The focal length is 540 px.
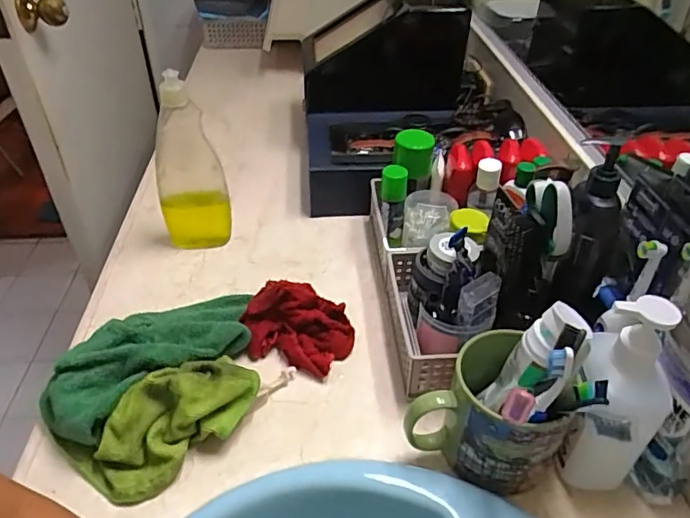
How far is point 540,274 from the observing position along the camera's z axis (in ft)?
1.72

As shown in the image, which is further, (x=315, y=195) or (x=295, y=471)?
(x=315, y=195)

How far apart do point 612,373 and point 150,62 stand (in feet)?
5.34

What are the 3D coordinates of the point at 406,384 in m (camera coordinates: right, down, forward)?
(0.064, 0.130, 0.553)

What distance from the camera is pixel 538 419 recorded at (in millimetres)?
418

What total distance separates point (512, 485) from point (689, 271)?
0.24 m

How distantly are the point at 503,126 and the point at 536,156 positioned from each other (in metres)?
0.20

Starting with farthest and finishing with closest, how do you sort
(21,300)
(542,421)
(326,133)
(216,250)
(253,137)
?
(21,300)
(253,137)
(326,133)
(216,250)
(542,421)

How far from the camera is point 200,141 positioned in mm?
687

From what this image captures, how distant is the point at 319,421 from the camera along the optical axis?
0.55 m

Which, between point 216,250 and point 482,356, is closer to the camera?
point 482,356

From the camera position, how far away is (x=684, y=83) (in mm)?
1170

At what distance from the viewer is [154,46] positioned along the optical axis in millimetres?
1679

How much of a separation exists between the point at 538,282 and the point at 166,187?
0.48 m

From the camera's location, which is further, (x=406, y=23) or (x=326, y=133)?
(x=406, y=23)

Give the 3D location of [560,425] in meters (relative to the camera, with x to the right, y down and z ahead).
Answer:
(0.170, 0.132, 0.425)

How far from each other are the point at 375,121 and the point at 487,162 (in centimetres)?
30.0

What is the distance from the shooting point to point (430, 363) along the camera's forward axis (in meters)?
0.53

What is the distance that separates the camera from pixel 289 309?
0.60 m

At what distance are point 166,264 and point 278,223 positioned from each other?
17.5cm

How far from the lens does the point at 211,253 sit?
2.468ft

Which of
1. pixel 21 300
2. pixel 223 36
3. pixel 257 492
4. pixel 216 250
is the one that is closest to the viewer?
pixel 257 492

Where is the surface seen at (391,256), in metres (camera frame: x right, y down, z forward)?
(0.057, -0.003, 0.652)
